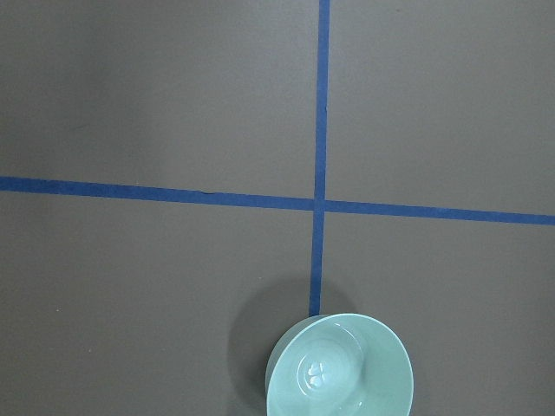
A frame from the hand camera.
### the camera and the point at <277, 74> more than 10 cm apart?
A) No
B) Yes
B)

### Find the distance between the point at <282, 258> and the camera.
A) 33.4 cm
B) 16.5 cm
A)

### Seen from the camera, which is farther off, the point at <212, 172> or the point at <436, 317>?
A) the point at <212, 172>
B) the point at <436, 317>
B)

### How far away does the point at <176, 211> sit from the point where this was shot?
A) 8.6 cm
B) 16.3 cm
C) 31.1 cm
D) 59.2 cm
C)

